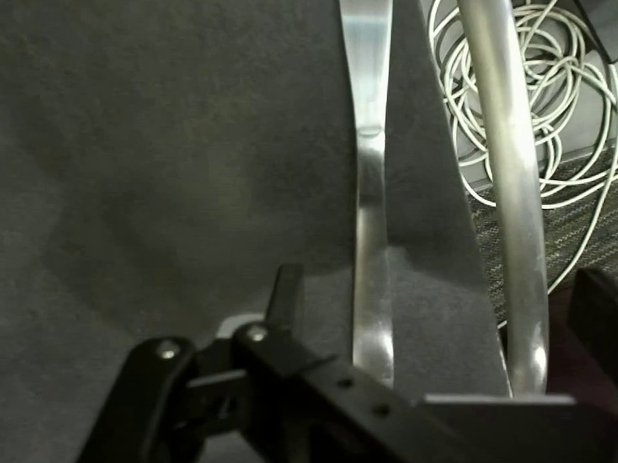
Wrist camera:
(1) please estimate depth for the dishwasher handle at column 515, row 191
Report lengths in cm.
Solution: 27.4 centimetres, roughly.
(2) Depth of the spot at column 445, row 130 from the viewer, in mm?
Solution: Roughly 181 millimetres.
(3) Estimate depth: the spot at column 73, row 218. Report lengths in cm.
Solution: I'd estimate 19.7 centimetres.
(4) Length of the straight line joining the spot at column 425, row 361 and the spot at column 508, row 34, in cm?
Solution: Looks like 17.1 centimetres.
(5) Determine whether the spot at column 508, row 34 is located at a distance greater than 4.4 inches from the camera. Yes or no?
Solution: yes
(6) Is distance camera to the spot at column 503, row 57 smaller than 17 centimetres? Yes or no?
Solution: no
